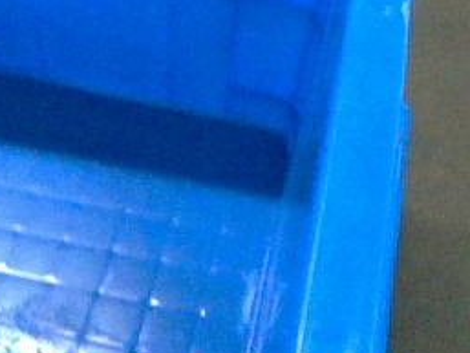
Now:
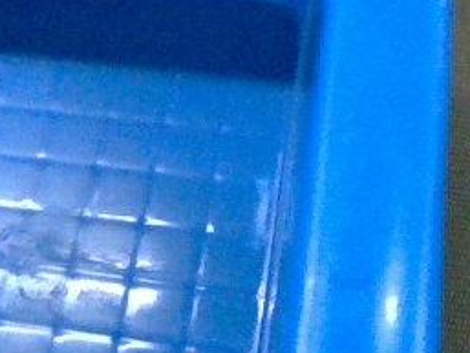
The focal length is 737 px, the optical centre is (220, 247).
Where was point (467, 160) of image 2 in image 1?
[421, 272]
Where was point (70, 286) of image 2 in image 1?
[81, 351]
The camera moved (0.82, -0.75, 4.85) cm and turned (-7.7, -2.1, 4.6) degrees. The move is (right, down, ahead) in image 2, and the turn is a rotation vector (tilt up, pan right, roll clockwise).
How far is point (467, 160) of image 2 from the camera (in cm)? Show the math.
Match in image 1: (421, 272)
Lens distortion: small
Without the rotation = (421, 272) rotated by (7.7, 2.1, -4.6) degrees = (449, 155)
Disparity in x = 449 − 467 = -18 px
Pixels from centre = 449 − 220 = 229 px
Depth = (focal length × move right − pixels from centre × move ahead) ÷ disparity = (737 × 0.82 − 229 × 4.85) ÷ (-18) = (604.34 − 1110.65) ÷ (-18) = -506.31 ÷ (-18) = 28.1 cm
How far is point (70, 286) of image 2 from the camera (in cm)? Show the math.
Match in image 1: (81, 351)
Lens distortion: small
Without the rotation = (81, 351) rotated by (7.7, 2.1, -4.6) degrees = (115, 261)
Disparity in x = 115 − 70 = 45 px
Pixels from centre = 115 − 220 = -105 px
Depth = (focal length × move right − pixels from centre × move ahead) ÷ disparity = (737 × 0.82 − (-105) × 4.85) ÷ 45 = (604.34 − (-509.25)) ÷ 45 = 1113.59 ÷ 45 = 24.7 cm
